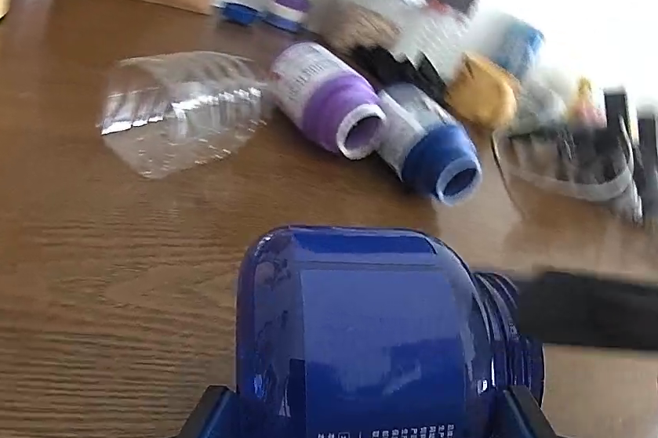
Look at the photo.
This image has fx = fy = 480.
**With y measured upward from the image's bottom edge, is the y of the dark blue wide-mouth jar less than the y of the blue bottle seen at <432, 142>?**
yes

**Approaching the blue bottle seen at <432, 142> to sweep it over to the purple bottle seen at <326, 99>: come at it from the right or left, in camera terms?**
right

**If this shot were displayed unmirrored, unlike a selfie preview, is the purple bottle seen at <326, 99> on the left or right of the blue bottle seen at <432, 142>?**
left

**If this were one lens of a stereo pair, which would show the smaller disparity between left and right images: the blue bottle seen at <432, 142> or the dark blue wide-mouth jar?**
the blue bottle

